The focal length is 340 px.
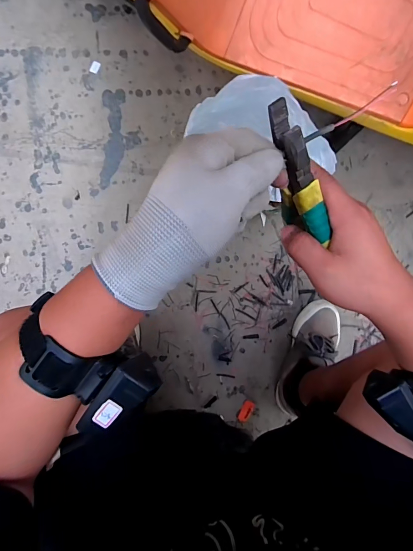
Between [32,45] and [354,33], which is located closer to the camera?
[354,33]

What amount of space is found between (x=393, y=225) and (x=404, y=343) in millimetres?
664

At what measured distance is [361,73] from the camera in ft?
1.905

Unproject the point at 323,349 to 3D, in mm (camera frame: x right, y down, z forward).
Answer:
(251, 160, 734)

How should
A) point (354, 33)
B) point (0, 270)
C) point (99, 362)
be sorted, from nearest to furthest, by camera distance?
point (99, 362)
point (354, 33)
point (0, 270)

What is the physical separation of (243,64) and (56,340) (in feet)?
1.887

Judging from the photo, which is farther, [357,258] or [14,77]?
[14,77]

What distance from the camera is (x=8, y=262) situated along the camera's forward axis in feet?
2.510

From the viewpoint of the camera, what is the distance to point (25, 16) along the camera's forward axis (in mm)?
776

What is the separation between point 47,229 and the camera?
0.770 meters

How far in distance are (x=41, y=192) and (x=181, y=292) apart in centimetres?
39.3

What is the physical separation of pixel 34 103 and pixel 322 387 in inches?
33.30

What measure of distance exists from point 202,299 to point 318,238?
536 millimetres

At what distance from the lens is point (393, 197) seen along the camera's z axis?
848 millimetres

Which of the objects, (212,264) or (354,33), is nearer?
(354,33)

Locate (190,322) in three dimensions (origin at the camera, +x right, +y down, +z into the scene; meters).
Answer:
(-0.037, 0.110, 0.800)

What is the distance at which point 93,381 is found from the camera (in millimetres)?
247

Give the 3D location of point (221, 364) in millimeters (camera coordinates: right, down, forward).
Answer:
(34, 209, 805)

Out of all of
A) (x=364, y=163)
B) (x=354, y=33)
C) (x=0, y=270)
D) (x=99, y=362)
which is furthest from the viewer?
(x=364, y=163)

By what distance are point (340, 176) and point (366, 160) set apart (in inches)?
3.24

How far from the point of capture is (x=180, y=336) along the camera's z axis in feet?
2.619

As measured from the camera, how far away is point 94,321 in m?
0.235

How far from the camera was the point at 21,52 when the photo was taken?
77.1 centimetres
